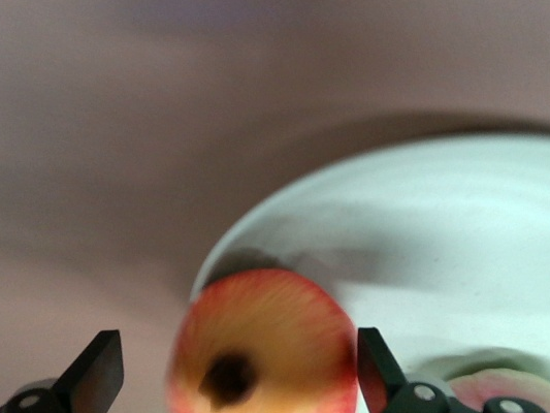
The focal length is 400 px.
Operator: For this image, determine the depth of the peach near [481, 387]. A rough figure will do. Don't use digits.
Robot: Seventeen centimetres
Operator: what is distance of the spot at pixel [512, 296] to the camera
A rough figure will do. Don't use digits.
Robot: Seventeen centimetres
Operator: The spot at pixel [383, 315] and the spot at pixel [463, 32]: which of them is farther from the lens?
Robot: The spot at pixel [383, 315]
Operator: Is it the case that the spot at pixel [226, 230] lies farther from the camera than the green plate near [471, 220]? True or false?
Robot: True
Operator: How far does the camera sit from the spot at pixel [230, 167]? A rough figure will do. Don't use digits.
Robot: Seventeen centimetres
